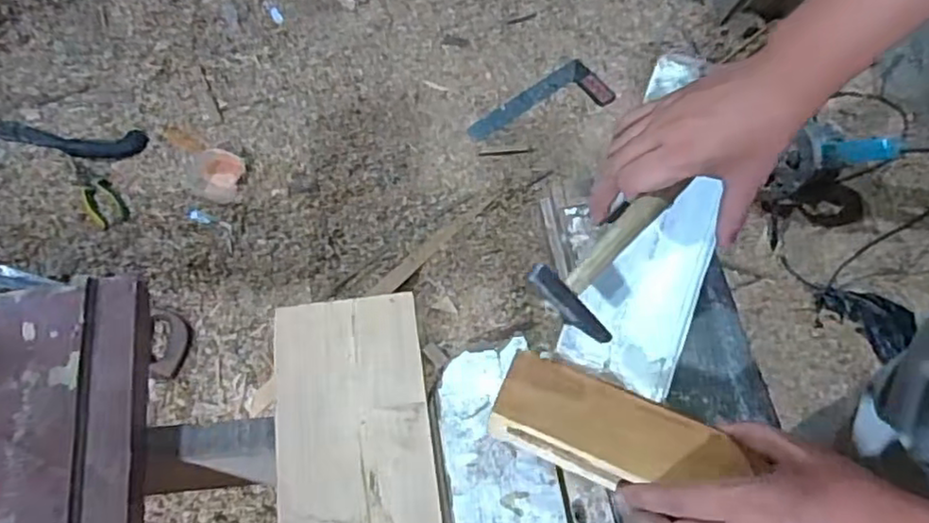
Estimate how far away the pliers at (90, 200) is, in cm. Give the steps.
Edge pixels: (77, 159), (119, 221)
Real size parallel to the image plane ≈ 13.5 cm
Size in pixels = sqrt((119 - 77)^2 + (221 - 159)^2) = 75 px
Focal length ≈ 670 px
Depth = focal length * real size / size in pixels = 670 * 13.5 / 75 = 120.6 cm
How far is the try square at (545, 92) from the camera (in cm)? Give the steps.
Edge pixels: (466, 131), (613, 91)
Real size parallel to the image plane ≈ 30.9 cm
Size in pixels = sqrt((613 - 466)^2 + (131 - 91)^2) = 152 px
Depth = focal length * real size / size in pixels = 670 * 30.9 / 152 = 136.2 cm
